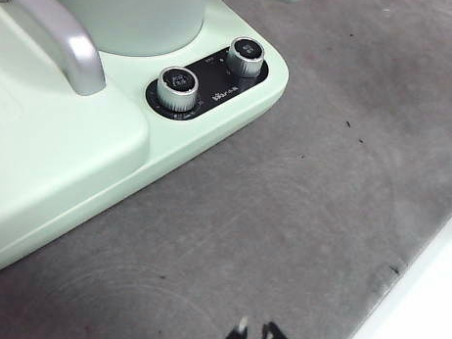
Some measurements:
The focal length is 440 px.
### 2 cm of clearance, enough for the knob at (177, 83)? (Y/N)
N.

